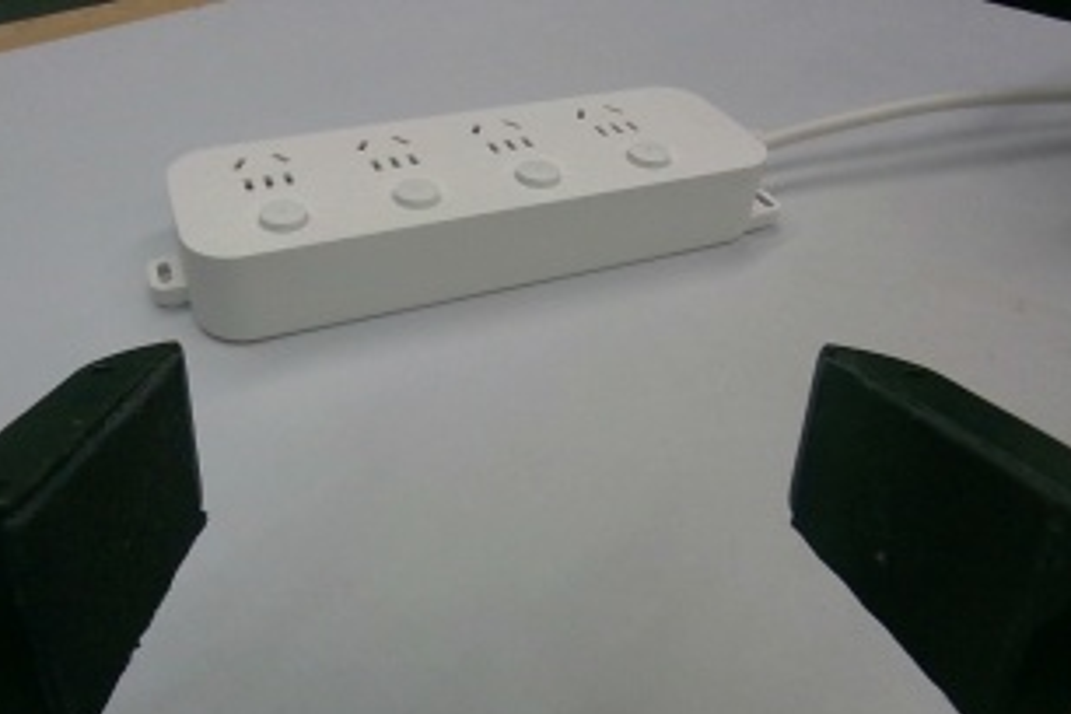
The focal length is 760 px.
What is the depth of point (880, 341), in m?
0.243
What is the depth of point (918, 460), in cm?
7.8
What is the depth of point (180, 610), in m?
0.170
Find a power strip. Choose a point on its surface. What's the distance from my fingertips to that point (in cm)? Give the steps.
Where the fingertips would meet: pixel (513, 463), depth: about 11.2 cm
Power strip: pixel (376, 218), depth: about 22.8 cm
Forward = object depth - fingertip depth = 22.8 - 11.2 = 11.6 cm
Right of the fingertips: about -3.0 cm
Down from the fingertips: about -6.7 cm
Straight-line distance = sqrt(forward^2 + right^2 + down^2) = sqrt(11.6^2 + (-3.0)^2 + (-6.7)^2) = 13.7 cm
